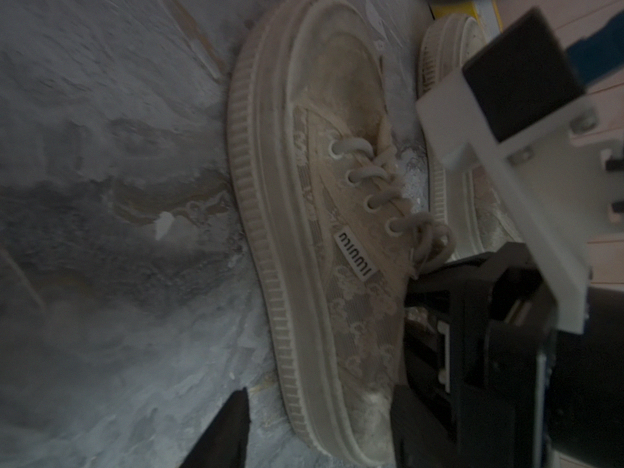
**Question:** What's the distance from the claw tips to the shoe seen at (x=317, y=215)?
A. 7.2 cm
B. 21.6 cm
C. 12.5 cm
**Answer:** A

